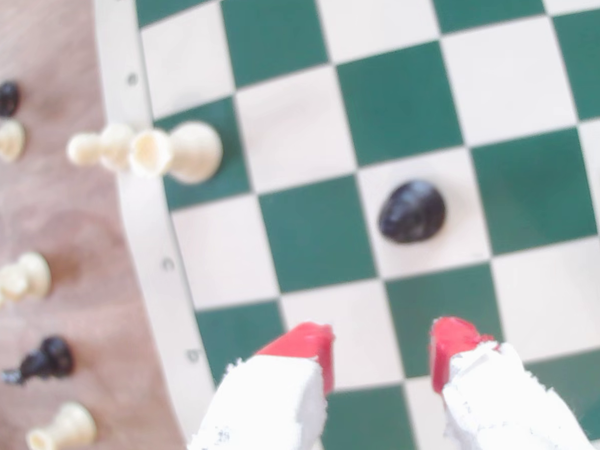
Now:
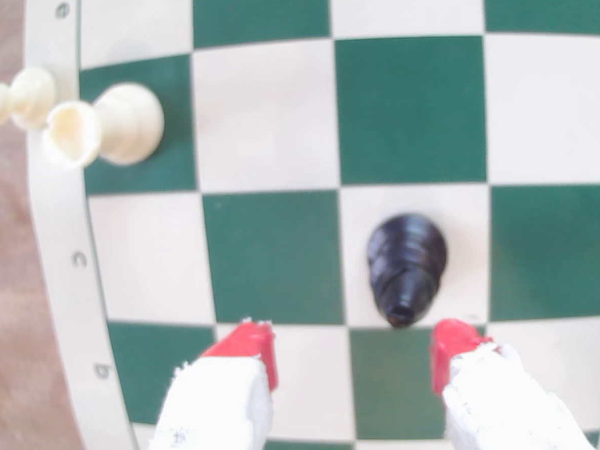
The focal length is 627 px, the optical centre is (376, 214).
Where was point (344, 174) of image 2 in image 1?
[359, 159]
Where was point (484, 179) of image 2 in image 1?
[463, 144]
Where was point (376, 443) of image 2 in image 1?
[421, 382]
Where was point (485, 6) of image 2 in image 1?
[436, 15]
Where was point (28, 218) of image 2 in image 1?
[123, 240]
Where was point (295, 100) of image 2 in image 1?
[314, 112]
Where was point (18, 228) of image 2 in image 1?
[115, 250]
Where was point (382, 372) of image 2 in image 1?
[415, 314]
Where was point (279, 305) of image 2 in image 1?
[326, 271]
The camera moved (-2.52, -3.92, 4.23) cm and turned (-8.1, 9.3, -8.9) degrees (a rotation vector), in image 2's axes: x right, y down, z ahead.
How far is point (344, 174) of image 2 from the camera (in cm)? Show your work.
In image 1: (359, 159)
Lens distortion: small
Without the rotation = (359, 159) rotated by (8.1, -9.3, 8.9) degrees = (271, 56)
Parallax in y = 56 - 174 = -118 px
Pixels from centre = 56 - 214 = -158 px
Depth = (focal length × move down - pixels from centre × move ahead) / parallax = (627 × (-3.92) - (-158) × 4.23) / (-118) = (-2457.84 - (-668.34)) / (-118) = -1789.5 / (-118) = 15.2 cm
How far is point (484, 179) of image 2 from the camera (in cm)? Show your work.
In image 1: (463, 144)
Lens distortion: small
Without the rotation = (463, 144) rotated by (8.1, -9.3, 8.9) degrees = (379, 60)
Parallax in y = 60 - 179 = -119 px
Pixels from centre = 60 - 214 = -154 px
Depth = (focal length × move down - pixels from centre × move ahead) / parallax = (627 × (-3.92) - (-154) × 4.23) / (-119) = (-2457.84 - (-651.42)) / (-119) = -1806.42 / (-119) = 15.2 cm
